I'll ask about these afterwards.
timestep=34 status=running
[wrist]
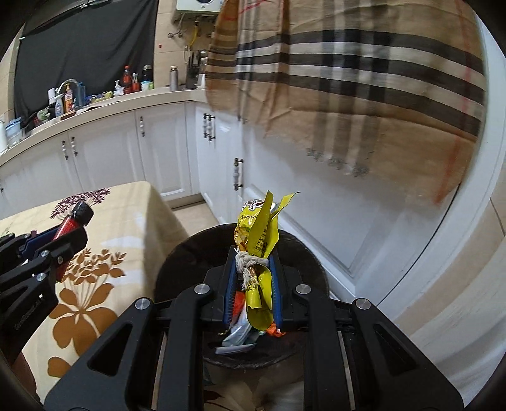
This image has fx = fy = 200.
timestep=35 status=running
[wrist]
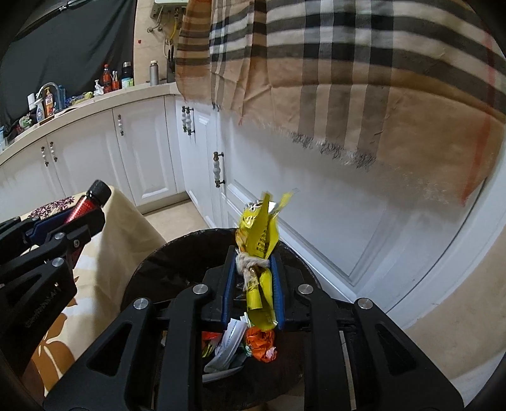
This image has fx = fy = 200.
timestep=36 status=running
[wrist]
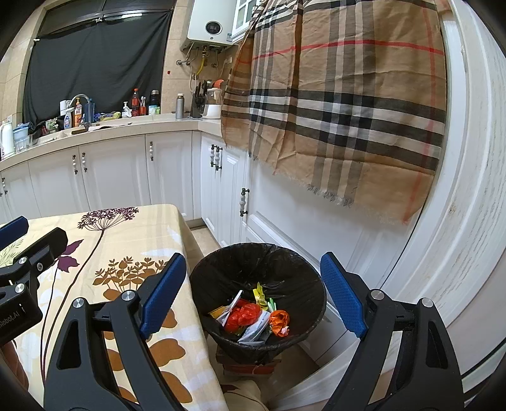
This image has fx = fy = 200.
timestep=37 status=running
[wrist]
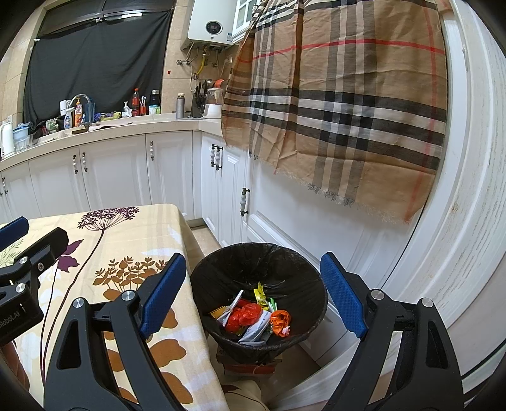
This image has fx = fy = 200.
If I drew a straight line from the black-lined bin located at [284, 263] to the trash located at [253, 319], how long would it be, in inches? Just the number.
6.3

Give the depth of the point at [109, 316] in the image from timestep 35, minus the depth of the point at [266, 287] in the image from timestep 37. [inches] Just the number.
-12.8

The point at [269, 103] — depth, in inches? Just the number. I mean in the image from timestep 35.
9.5

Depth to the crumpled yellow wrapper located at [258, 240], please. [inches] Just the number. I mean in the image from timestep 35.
4.3

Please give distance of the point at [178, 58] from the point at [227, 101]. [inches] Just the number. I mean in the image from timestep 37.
48.6

